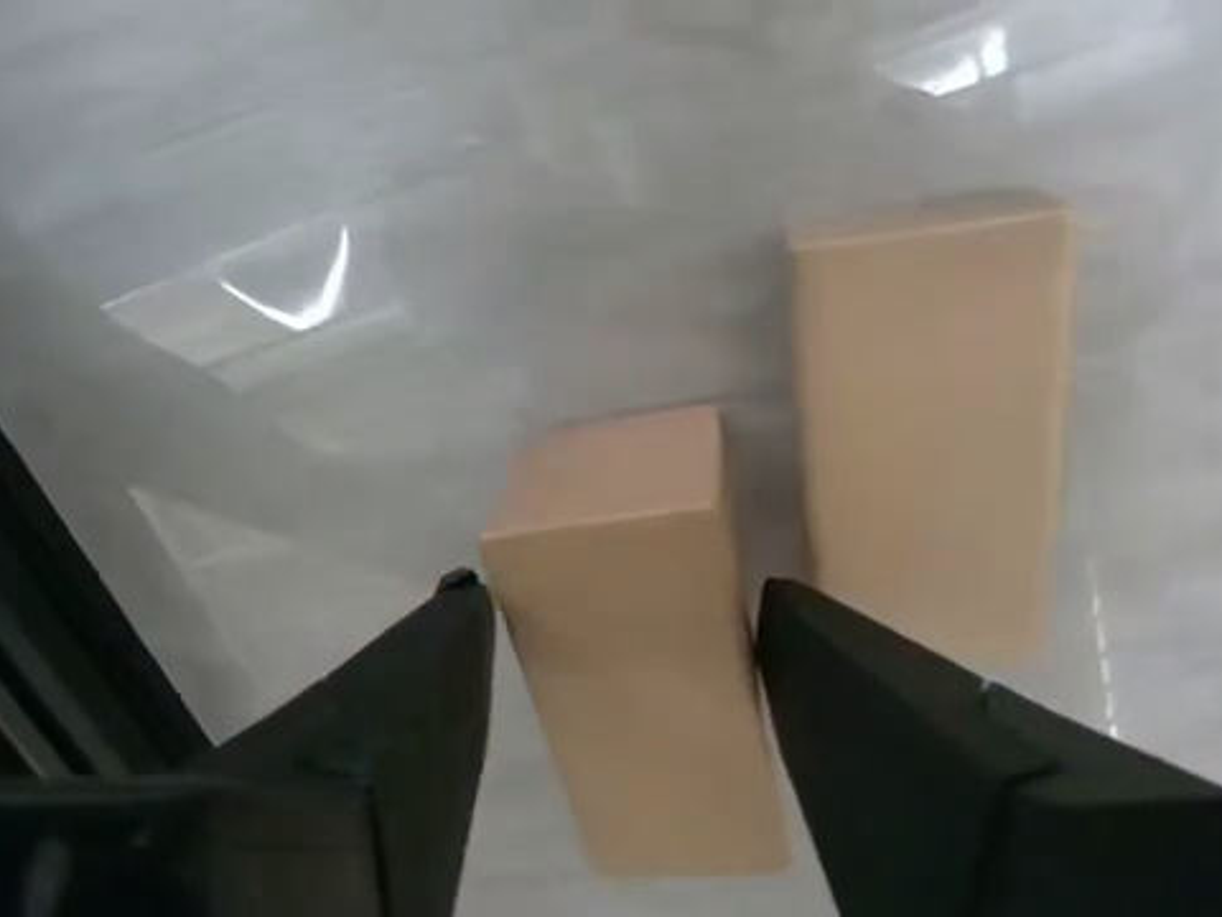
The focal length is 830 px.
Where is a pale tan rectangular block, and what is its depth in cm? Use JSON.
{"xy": [607, 546], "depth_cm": 9.8}
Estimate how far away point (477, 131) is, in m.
0.111
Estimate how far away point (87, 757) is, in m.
0.164
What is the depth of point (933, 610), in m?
0.116
